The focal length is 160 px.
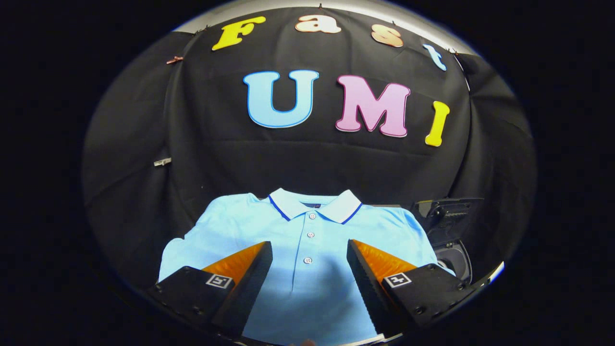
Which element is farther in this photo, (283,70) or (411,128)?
(411,128)

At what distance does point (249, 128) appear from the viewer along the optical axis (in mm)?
619

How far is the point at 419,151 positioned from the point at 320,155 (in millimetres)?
541

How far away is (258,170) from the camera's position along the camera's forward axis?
72.6cm

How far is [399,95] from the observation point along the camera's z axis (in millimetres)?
544

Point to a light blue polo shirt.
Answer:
[307, 269]

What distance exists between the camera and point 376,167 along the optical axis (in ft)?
2.376

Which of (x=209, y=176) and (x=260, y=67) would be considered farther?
(x=209, y=176)

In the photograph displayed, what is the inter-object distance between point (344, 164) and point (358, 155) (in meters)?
0.082

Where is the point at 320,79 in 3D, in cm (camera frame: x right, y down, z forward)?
(3.7, -46.7, 52.8)

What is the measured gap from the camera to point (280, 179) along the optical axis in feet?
2.468

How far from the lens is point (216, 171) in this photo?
72.0cm

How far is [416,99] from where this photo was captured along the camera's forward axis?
53.9cm

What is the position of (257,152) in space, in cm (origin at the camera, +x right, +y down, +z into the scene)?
(-25.3, -12.7, 67.8)

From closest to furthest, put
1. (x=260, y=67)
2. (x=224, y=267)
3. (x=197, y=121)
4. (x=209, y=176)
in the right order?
1. (x=224, y=267)
2. (x=260, y=67)
3. (x=197, y=121)
4. (x=209, y=176)

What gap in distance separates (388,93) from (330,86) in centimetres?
27.6

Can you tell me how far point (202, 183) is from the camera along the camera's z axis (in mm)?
729

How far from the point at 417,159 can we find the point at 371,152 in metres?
0.291

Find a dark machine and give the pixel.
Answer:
(449,226)
